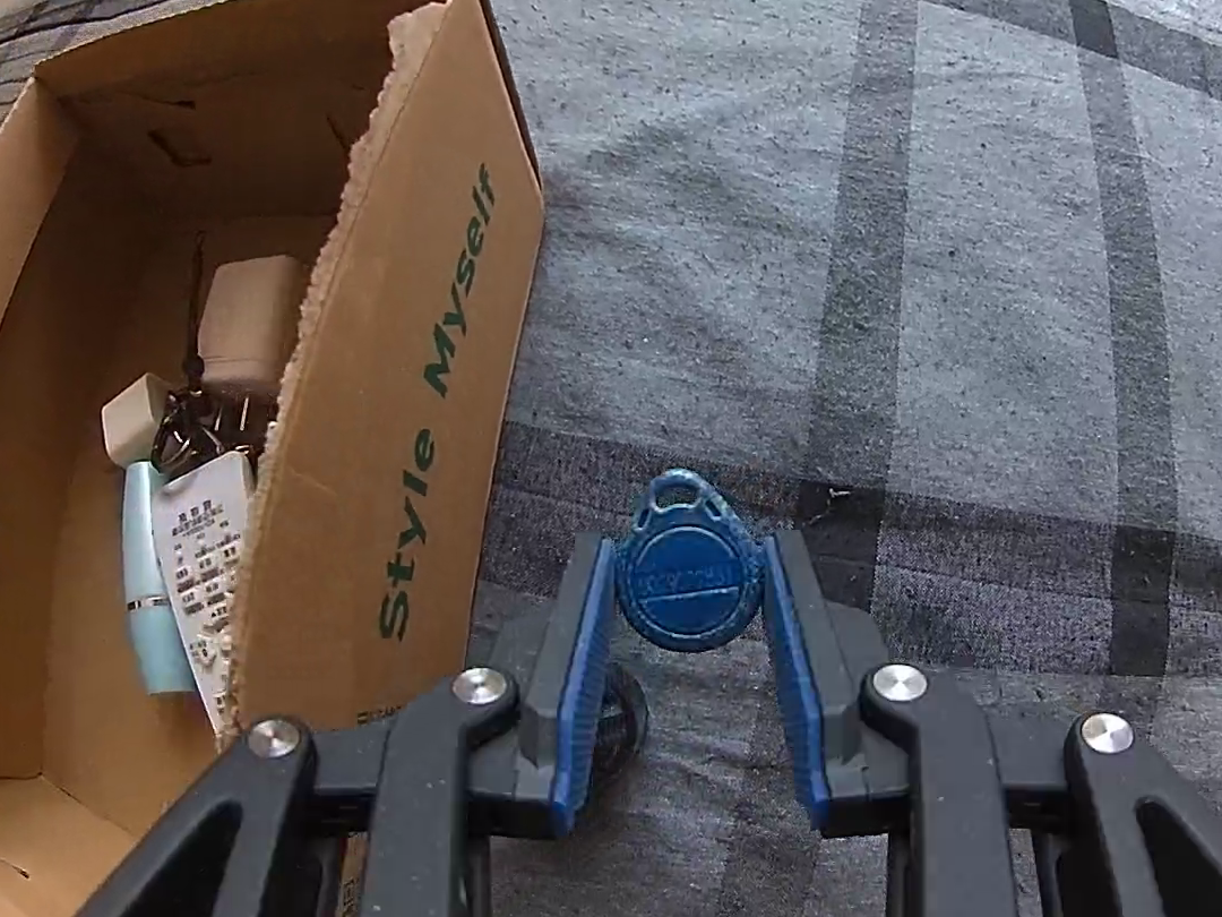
* **width (the small blue key fob) (millimeters):** 27
* **deeper of the cardboard box at (221, 121) and the small blue key fob:** cardboard box
